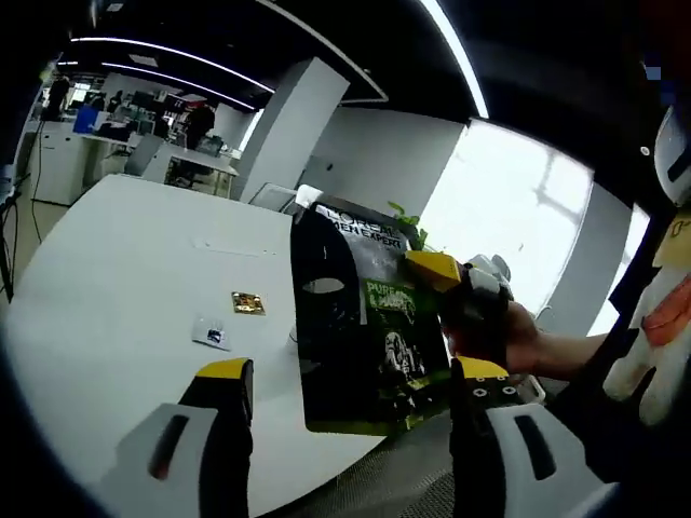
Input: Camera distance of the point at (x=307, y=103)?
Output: 2.47 meters
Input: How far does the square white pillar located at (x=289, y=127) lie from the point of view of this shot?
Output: 2.54 meters
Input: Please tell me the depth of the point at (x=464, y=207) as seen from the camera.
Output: 2.34 meters
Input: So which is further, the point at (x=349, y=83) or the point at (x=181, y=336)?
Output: the point at (x=349, y=83)
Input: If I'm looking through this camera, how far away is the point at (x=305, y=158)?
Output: 2.95 meters
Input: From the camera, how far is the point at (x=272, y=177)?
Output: 2.80 meters
